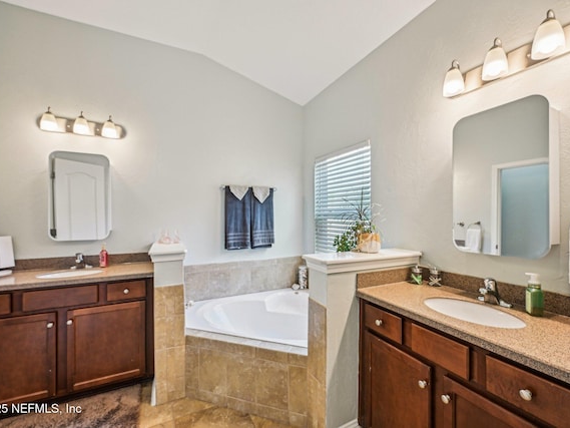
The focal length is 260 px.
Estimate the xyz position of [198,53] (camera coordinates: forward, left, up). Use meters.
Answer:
(2.84, 0.91, 1.70)

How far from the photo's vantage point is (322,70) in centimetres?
264

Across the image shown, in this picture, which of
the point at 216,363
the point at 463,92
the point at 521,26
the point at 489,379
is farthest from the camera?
the point at 216,363

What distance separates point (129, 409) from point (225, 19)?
313 centimetres

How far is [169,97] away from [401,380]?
3030 millimetres

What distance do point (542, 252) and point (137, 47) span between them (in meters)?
3.50

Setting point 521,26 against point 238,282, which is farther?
point 238,282

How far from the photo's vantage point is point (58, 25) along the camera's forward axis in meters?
2.36

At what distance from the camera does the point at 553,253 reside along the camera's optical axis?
1216mm

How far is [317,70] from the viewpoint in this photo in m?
2.66

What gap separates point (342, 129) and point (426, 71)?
0.96 m

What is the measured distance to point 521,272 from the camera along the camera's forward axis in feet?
4.37

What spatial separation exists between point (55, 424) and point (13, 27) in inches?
120

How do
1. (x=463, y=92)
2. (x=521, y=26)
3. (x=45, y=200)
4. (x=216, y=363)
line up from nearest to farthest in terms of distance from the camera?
(x=521, y=26), (x=463, y=92), (x=216, y=363), (x=45, y=200)

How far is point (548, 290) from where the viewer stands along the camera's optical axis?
1227 millimetres

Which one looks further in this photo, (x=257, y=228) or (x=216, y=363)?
(x=257, y=228)

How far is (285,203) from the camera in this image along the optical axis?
326cm

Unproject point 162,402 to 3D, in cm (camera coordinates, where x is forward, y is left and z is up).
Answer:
(196, 89, -138)

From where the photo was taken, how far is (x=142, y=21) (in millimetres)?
2421

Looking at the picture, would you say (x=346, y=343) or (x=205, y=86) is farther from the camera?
(x=205, y=86)

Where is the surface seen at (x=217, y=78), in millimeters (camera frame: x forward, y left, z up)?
(2927, 732, 1484)

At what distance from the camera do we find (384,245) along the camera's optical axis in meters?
2.17

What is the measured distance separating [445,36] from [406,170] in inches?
34.5
